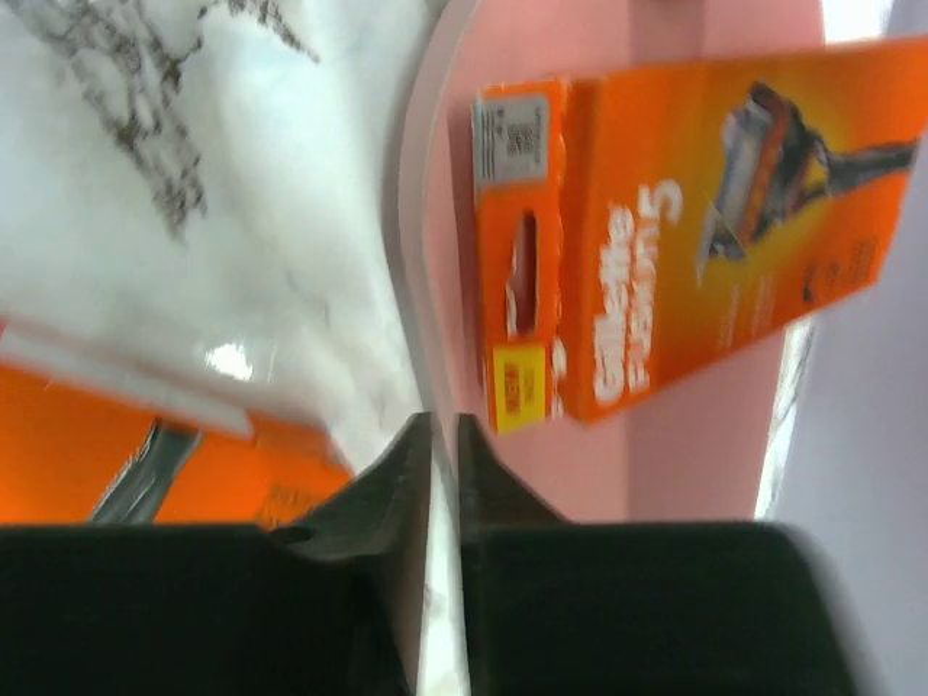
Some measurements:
Q: To move the pink board seen at [682, 457] farther from the frame's centre, would a right or left pan of the camera help?
A: Left.
Q: If the gripper is at the image centre, which way, right or left, must it move in the image to get away from the pink board seen at [682, 457]?
A: Left.
Q: Would a small move of the gripper to the camera's right take it farther from the orange pack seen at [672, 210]?
A: No.
